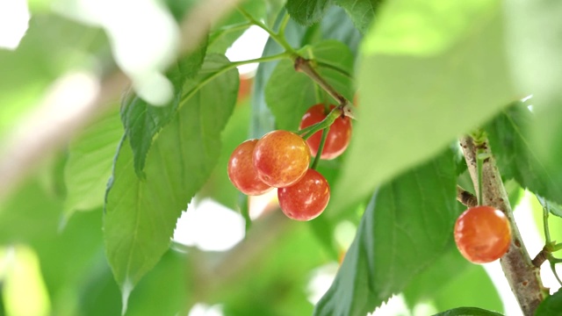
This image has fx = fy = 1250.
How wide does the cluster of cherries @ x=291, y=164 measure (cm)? My estimate is 4.5 centimeters.
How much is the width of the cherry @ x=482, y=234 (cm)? I'd say 1.9 centimeters.
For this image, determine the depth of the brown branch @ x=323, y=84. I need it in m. Looks like 0.462 meters.
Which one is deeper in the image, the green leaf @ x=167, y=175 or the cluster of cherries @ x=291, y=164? It would be the green leaf.
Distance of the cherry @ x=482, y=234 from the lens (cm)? About 42.4 centimeters.
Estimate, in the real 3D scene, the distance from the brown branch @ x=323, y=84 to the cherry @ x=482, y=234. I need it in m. Just about 0.084 meters.
